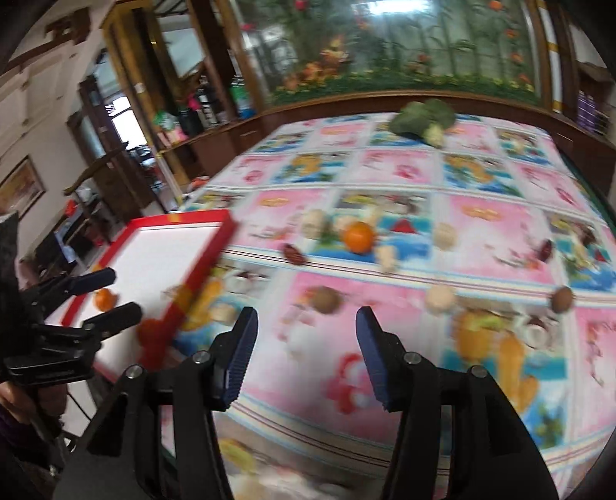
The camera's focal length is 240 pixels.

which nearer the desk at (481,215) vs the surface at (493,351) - The surface at (493,351)
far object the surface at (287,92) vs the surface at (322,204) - The surface at (287,92)
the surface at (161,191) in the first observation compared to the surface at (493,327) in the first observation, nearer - The surface at (493,327) in the first observation
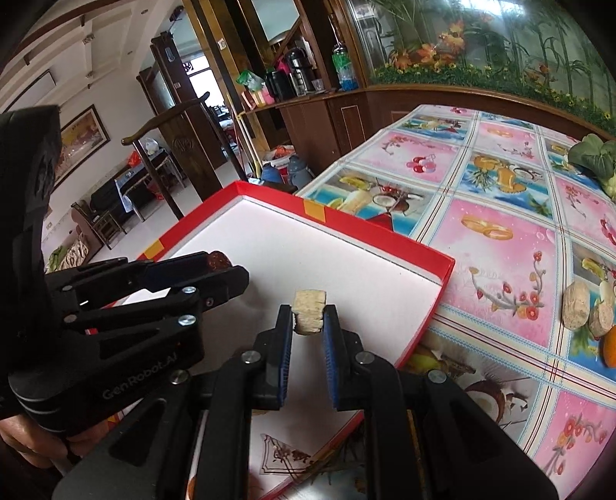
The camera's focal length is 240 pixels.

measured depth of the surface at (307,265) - 186 mm
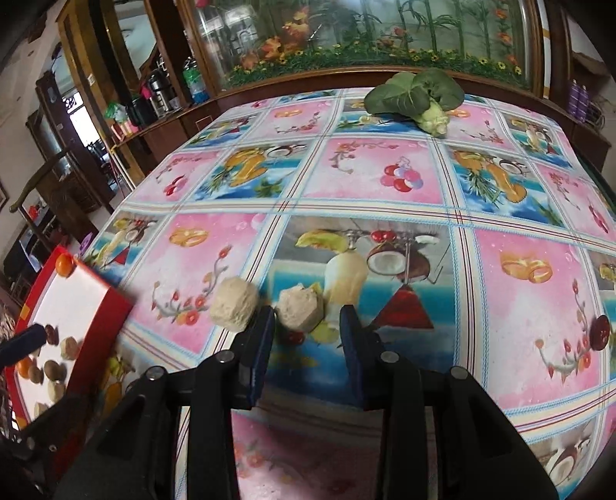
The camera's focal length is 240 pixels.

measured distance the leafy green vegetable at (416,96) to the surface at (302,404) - 326 mm
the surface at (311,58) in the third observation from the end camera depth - 989 mm
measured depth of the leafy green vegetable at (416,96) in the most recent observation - 222 mm
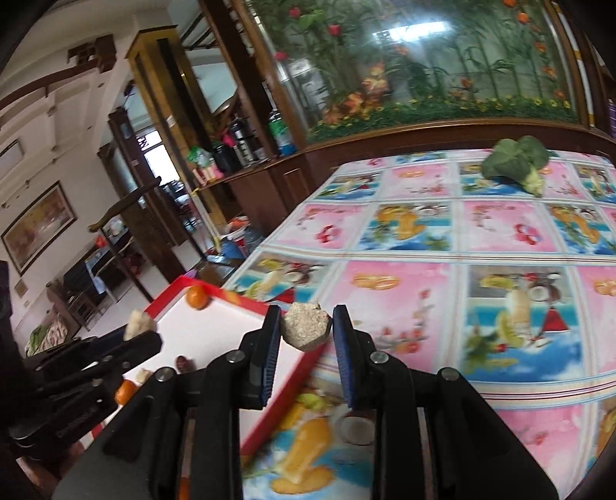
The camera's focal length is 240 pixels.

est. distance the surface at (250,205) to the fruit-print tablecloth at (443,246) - 1562 mm
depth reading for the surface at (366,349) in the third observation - 82 mm
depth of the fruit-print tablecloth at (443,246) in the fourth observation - 240 mm
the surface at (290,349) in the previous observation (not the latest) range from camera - 121 mm
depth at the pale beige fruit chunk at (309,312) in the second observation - 113 mm
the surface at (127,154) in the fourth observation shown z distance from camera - 2490 mm
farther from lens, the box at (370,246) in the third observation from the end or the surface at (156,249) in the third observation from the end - The surface at (156,249) in the third observation from the end
